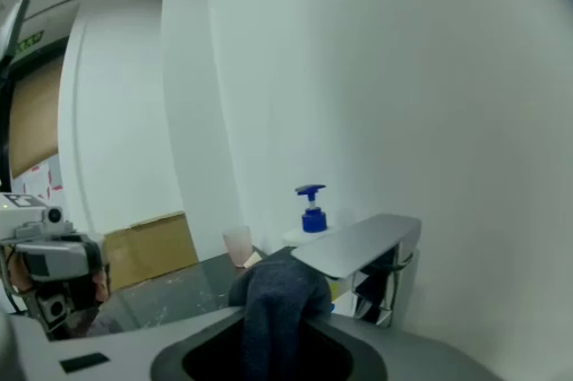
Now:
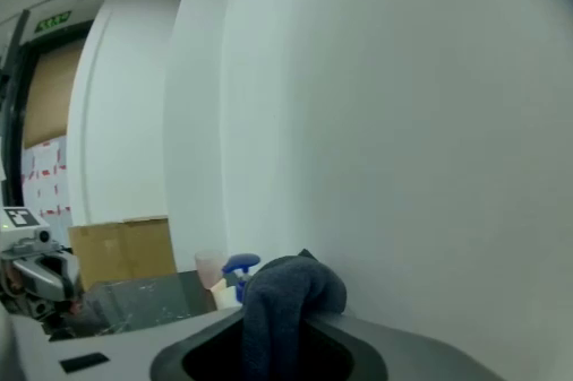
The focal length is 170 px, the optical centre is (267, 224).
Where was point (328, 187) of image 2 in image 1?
[379, 105]
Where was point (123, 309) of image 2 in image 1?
[155, 304]
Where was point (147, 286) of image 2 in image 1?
[174, 279]
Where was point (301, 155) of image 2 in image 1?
[345, 91]
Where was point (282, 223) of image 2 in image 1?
[330, 158]
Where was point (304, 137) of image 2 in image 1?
[345, 77]
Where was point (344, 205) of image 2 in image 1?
[397, 113]
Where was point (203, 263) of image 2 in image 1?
[232, 240]
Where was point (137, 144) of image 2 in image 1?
[133, 145]
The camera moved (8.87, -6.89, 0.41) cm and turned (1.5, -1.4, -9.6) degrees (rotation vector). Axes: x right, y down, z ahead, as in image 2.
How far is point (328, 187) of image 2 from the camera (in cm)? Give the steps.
Match in image 1: (379, 105)
Lens distortion: too large to triangulate
Depth: about 13.4 cm
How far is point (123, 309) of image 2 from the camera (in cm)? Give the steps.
Match in image 1: (155, 304)
Lens distortion: too large to triangulate
Depth: about 34.4 cm
